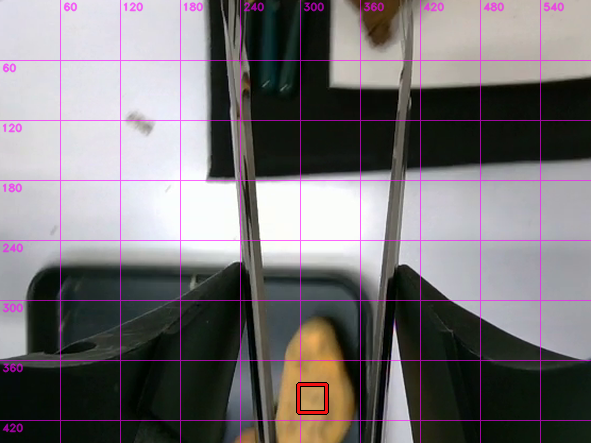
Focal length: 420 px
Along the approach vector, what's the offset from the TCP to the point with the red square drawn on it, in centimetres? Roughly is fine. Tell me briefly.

About 2cm.

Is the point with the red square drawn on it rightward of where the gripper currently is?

No.

